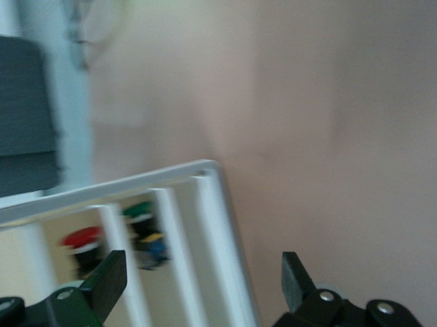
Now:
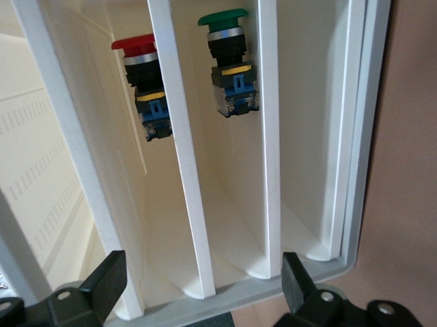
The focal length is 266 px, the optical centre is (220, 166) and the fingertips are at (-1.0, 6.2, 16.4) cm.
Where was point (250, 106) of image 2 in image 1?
[164, 258]
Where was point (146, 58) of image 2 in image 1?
[91, 246]
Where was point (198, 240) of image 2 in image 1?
out of view
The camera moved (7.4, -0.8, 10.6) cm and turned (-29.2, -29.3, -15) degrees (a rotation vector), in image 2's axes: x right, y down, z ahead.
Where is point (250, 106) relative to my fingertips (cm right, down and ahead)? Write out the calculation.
Match in image 1: (164, 258)
Lens distortion: small
Without the rotation = (164, 258) rotated by (29.2, 29.3, 15) degrees = (301, 119)
Shift in x = 301 - 250 = 51 px
Pixels from centre = 301 - 220 = 81 px
Depth = (focal length * move right - pixels from centre * move ahead) / shift = (266 * 7.4 - 81 * 10.6) / 51 = (1968.4 - 858.6) / 51 = 1109.8 / 51 = 21.8 cm
Right of the camera = (x - centre x) * depth / focal length = (250 - 220) * 21.8 / 266 = 2.5 cm
Down from the camera = (y - centre y) * depth / focal length = (106 - 166) * 21.8 / 266 = -4.9 cm
From the fingertips = (right, down, depth) - fingertips = (2.5, -4.9, 21.8) - (-1.0, 6.2, 16.4) = (3.5, -11.1, 5.4) cm
If I closed now, would that point be between the fingertips? no
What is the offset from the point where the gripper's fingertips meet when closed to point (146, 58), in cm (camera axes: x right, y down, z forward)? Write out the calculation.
Match in image 1: (91, 246)
Lens distortion: small
Without the rotation = (91, 246) rotated by (29.2, 29.3, 15) degrees = (240, 89)
Shift in x = 240 - 146 = 94 px
Pixels from centre = 240 - 220 = 20 px
Depth = (focal length * move right - pixels from centre * move ahead) / shift = (266 * 7.4 - 20 * 10.6) / 94 = (1968.4 - 212) / 94 = 1756.4 / 94 = 18.7 cm
Right of the camera = (x - centre x) * depth / focal length = (146 - 220) * 18.7 / 266 = -5.2 cm
Down from the camera = (y - centre y) * depth / focal length = (58 - 166) * 18.7 / 266 = -7.6 cm
From the fingertips = (right, down, depth) - fingertips = (-5.2, -7.6, 18.7) - (-1.0, 6.2, 16.4) = (-4.2, -13.8, 2.3) cm
If I closed now, would that point be between the fingertips? no
